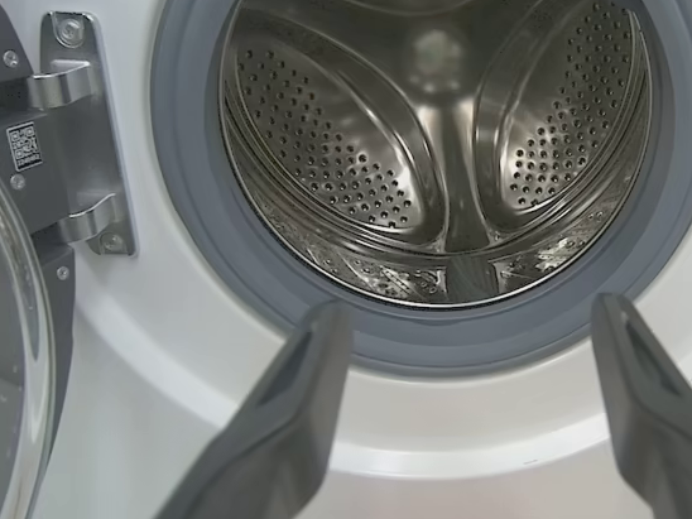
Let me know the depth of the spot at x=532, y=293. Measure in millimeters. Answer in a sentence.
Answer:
The distance from the camera to the spot at x=532, y=293 comes out to 440 millimeters.
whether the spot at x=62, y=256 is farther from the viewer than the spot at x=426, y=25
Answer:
no
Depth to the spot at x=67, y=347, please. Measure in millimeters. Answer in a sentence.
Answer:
The distance between the lens and the spot at x=67, y=347 is 378 millimeters.
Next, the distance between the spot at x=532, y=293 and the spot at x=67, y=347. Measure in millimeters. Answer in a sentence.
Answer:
distance from the spot at x=532, y=293 to the spot at x=67, y=347 is roughly 294 millimeters
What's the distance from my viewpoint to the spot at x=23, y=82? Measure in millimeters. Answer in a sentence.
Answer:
The estimated depth of the spot at x=23, y=82 from the camera is 339 millimeters.
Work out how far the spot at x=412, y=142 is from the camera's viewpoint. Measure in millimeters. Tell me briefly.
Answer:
The spot at x=412, y=142 is at a depth of 740 millimeters.
